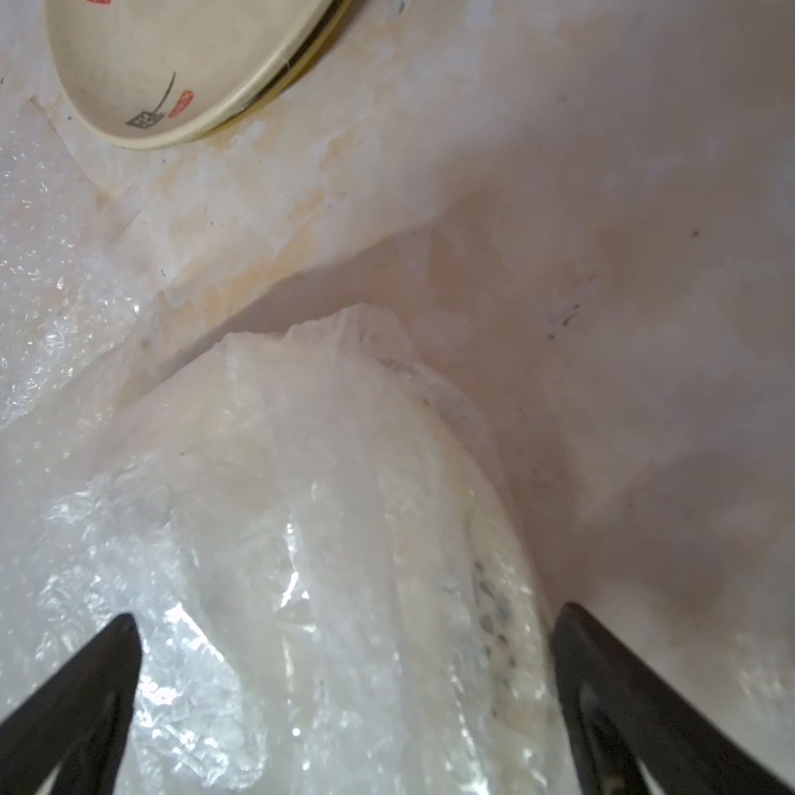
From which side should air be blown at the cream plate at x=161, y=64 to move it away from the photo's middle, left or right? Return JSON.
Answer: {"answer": "right"}
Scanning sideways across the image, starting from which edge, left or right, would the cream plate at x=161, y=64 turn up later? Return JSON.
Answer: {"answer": "right"}
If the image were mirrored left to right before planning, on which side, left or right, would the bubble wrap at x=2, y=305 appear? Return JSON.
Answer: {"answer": "right"}
